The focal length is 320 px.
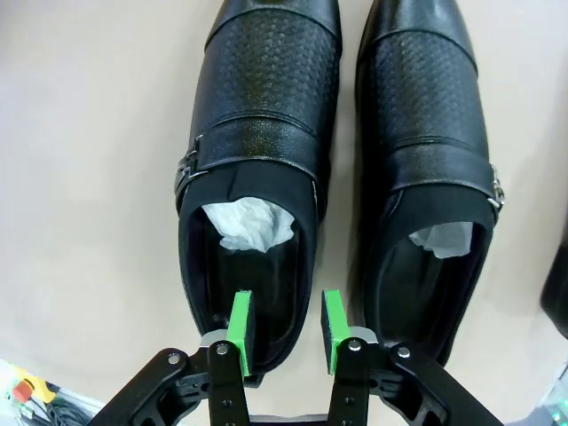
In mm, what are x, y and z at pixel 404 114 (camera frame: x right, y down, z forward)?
(62, -54, 152)

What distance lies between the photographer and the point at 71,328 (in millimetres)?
277

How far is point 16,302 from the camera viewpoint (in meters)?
0.274

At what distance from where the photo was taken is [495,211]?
0.143 meters

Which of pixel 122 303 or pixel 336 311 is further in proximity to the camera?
pixel 122 303

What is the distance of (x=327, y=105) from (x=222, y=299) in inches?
4.68

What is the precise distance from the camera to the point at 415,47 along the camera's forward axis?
15.3cm

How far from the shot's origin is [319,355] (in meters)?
0.271

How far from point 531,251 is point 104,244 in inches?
15.18

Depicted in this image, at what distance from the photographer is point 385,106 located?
0.161 meters

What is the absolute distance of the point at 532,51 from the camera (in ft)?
0.616

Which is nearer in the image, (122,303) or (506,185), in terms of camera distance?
(506,185)

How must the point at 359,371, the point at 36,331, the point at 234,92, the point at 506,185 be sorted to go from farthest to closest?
the point at 36,331 > the point at 506,185 > the point at 234,92 > the point at 359,371

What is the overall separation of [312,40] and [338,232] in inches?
5.36

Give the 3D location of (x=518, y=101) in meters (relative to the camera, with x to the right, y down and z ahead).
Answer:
(0.193, -0.097, 0.203)

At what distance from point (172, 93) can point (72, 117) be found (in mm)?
95

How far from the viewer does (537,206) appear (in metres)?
0.226

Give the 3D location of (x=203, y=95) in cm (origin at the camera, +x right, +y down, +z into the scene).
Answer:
(-4.4, -6.8, 16.5)

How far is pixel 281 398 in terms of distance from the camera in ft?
0.945

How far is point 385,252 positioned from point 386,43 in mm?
120

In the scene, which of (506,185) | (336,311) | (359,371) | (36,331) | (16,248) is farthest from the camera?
(36,331)

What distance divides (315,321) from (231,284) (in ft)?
0.394

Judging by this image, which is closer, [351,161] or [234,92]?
[234,92]
